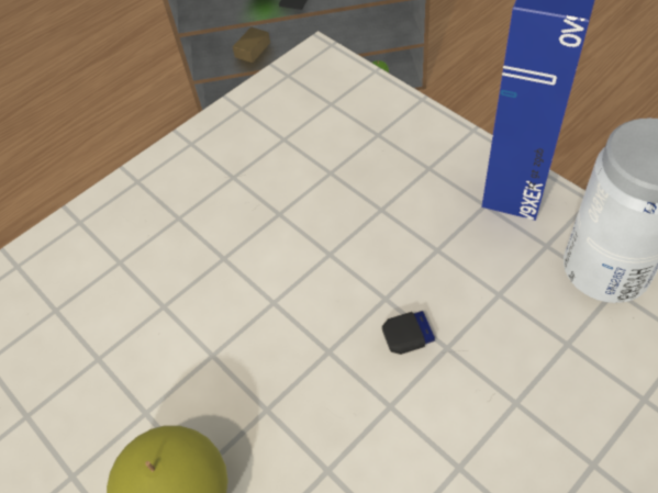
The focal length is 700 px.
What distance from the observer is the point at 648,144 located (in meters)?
0.41

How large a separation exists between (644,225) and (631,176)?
0.04m

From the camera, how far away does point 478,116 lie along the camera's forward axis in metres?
1.90

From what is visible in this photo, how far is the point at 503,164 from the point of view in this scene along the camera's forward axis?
0.50 metres

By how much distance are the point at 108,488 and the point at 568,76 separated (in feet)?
1.19

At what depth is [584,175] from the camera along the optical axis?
1.76m

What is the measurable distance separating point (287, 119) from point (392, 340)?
0.804 feet

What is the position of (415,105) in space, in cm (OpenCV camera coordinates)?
(7.8, -12.6, 62.1)

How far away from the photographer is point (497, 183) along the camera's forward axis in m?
0.52

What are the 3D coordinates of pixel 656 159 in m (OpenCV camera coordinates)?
(0.190, -0.050, 0.399)

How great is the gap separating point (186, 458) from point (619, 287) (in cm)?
30.1

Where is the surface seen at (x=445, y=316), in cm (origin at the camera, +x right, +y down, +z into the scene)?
(8.4, 5.0, 49.8)

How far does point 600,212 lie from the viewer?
16.87 inches

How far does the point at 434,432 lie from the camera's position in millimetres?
451

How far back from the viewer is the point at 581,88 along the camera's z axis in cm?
193.3

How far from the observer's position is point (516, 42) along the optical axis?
1.357 feet
